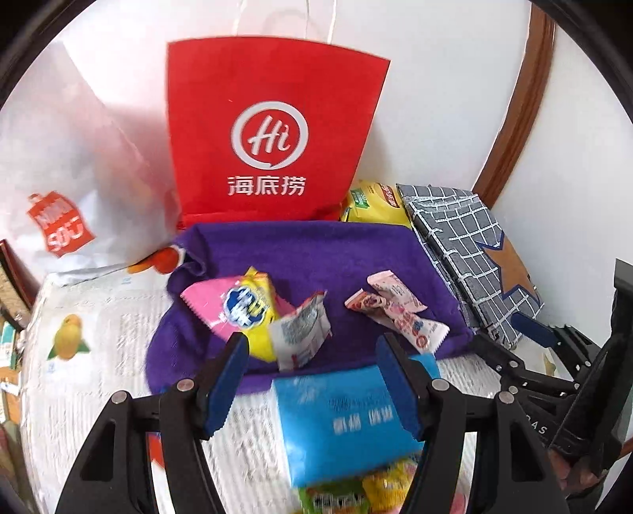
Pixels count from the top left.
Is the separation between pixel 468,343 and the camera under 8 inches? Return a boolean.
False

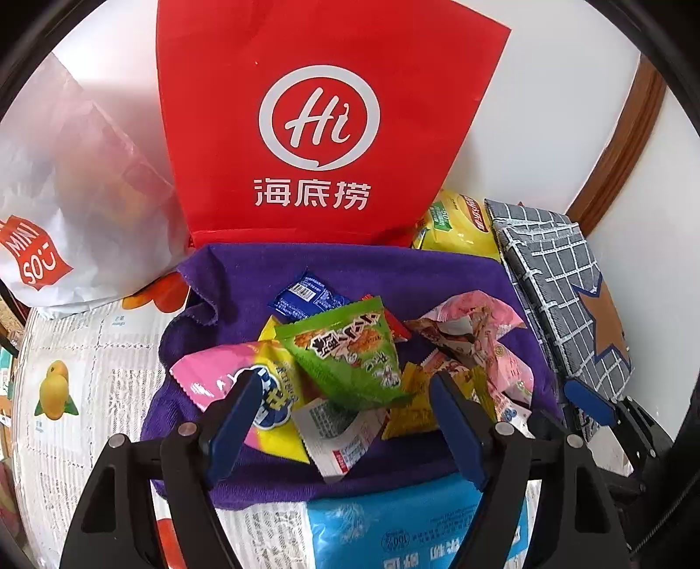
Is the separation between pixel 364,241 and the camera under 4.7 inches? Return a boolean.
False

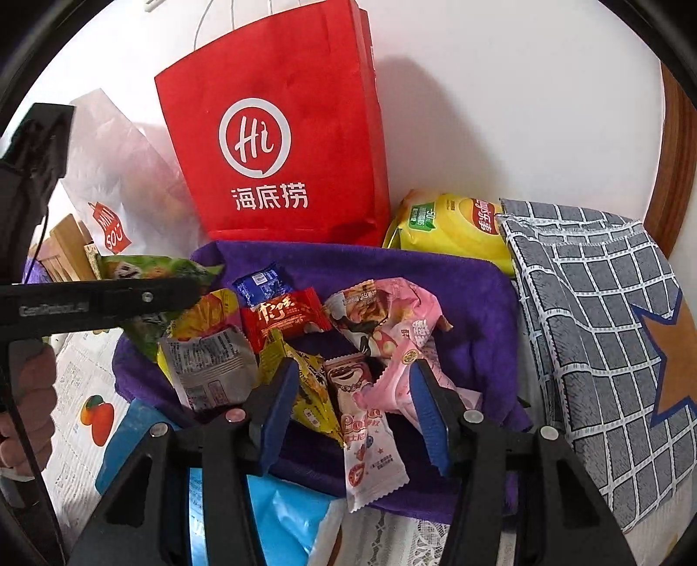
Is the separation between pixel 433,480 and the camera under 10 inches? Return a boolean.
True

